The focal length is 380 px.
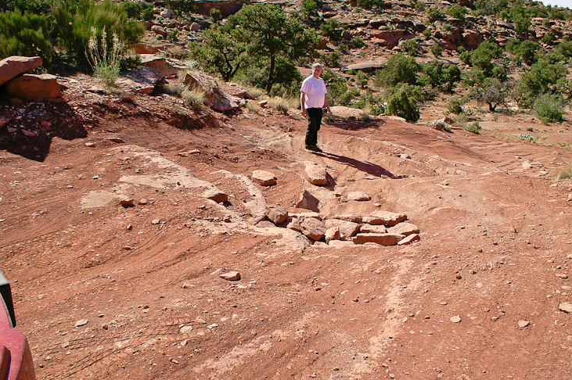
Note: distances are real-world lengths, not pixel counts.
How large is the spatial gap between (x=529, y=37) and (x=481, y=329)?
5417cm

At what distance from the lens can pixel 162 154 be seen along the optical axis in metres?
5.81

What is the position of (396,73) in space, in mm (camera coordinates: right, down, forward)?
(8073, -8515, 27545)

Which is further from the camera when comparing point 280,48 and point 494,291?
point 280,48

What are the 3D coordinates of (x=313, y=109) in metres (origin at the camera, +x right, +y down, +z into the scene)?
(0.52, -1.54, 7.22)

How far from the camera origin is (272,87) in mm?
14352

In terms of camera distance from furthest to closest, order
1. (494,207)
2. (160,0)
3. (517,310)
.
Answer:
(160,0) → (494,207) → (517,310)

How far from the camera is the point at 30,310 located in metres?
2.63

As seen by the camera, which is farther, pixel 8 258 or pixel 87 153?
pixel 87 153

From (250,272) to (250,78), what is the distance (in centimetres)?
1302

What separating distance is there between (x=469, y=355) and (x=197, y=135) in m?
6.02

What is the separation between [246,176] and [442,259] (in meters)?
3.16

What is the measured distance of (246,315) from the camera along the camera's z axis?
268 centimetres

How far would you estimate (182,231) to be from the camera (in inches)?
156

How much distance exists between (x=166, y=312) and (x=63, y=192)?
8.42ft

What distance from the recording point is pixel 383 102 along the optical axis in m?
21.2

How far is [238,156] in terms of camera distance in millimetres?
6603

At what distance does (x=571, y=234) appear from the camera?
3615 mm

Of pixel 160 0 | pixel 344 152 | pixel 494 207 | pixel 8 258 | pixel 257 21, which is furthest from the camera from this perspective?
pixel 160 0

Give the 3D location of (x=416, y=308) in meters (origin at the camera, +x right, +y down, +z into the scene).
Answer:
(0.95, 0.87, 2.76)

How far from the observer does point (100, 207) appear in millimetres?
4106

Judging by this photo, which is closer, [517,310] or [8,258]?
[517,310]

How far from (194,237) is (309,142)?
4343 mm
